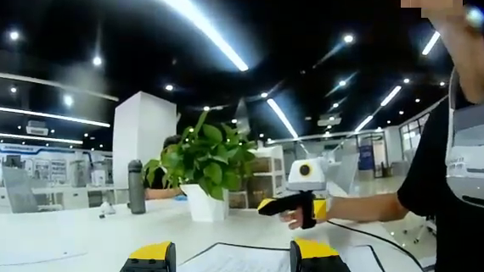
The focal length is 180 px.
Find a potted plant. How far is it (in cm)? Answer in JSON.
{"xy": [208, 164], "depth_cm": 50.0}
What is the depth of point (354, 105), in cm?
411.7
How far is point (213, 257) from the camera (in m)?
0.295
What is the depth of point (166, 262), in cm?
8.4
